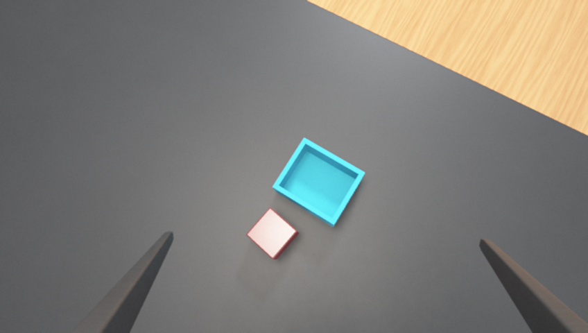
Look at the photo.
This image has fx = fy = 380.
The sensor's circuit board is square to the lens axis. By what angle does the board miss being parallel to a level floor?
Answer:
around 14 deg
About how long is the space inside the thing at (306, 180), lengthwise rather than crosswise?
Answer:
around 2.5 inches
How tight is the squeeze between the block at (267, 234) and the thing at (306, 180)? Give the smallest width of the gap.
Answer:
around 0.7 inches
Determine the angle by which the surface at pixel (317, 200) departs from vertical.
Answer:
around 90 deg
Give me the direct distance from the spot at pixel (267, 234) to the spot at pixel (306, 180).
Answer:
around 3.0 inches
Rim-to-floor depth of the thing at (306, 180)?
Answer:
around 1.1 inches
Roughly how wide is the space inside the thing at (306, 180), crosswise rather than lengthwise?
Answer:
around 2.0 inches
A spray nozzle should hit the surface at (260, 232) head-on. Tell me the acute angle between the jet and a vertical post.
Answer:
around 0 deg
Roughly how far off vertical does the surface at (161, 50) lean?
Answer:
around 90 deg
